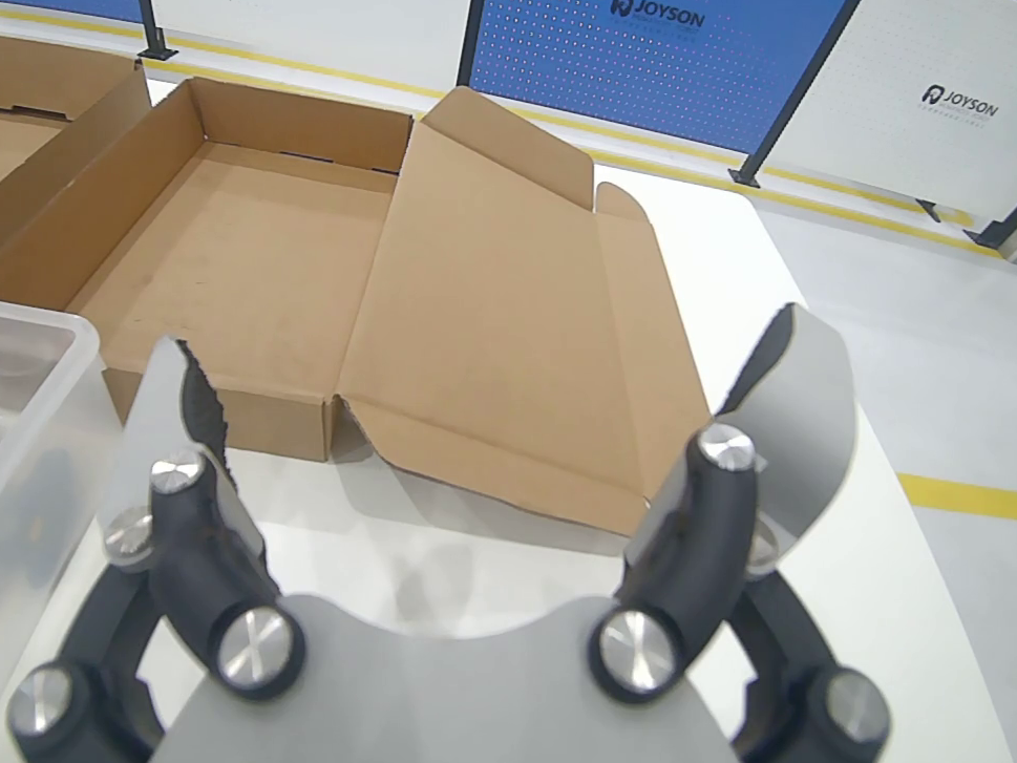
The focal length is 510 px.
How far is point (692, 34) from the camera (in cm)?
208.3
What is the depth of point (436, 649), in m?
0.058
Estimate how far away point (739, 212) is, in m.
0.587
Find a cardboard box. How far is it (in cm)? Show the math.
Pixel: (487, 315)
Edge pixels: (48, 200), (685, 342)
Span in the image = √((685 - 48)² + (342 - 200)²) = 653 px
Real span ≈ 48.2 cm
Distance from the camera = focal length × real span / span in the image = 510 × 48.2 / 653 = 37.6 cm
